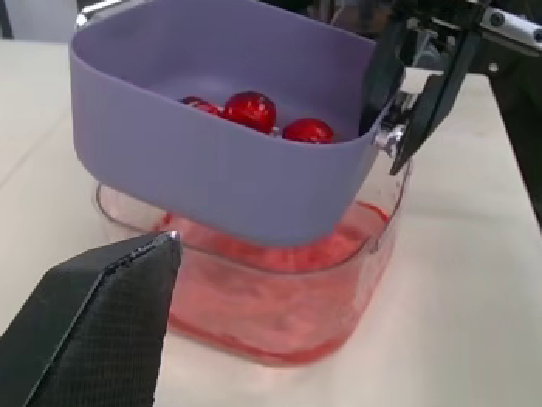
How far into the scene is pixel [222, 387], counting from the camera, in cm?
Answer:
About 31 centimetres.
Compute the norm of the vector from pixel [106, 138] to the purple perforated plastic colander at [209, 152]. I need it in cm.
Answer:
About 5 centimetres.
What's the depth of pixel [522, 254] in this frame, in cm?
Answer:
About 40 centimetres.
From the camera, how far is the purple perforated plastic colander at [209, 152], in cm?
Answer:
About 26 centimetres.
Is pixel [415, 13] further back in the scene than pixel [454, 311]? (yes/no)
Answer:
No.
